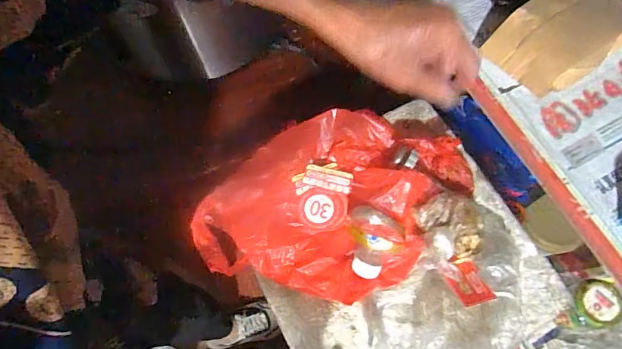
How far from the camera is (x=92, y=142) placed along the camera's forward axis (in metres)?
0.61

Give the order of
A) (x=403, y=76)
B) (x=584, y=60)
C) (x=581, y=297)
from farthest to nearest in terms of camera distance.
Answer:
(x=581, y=297)
(x=584, y=60)
(x=403, y=76)

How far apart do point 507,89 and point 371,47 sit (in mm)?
201

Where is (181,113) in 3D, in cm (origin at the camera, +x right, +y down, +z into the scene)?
(-19.9, -9.5, 64.7)

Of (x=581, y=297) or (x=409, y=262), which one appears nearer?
(x=409, y=262)

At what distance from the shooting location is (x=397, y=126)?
1.702ft

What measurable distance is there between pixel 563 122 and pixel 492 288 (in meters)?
0.19

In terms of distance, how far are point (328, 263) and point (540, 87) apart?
0.28 meters

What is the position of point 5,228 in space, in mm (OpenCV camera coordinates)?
(-141, 25, 195)

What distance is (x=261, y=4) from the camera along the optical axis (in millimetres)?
357

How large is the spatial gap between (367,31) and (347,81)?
368mm

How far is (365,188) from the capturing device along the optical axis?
18.30 inches

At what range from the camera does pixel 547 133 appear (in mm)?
440

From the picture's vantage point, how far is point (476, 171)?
0.50 metres

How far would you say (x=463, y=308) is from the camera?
42.6 cm

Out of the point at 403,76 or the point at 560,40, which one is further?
the point at 560,40

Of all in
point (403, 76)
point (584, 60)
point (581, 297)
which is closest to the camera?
point (403, 76)

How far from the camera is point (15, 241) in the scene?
0.20m

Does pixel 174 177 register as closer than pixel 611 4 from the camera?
No

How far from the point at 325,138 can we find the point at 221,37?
27.0cm

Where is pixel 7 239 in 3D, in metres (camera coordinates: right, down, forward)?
(-0.141, 0.030, 0.196)

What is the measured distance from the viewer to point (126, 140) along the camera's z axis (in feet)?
2.07
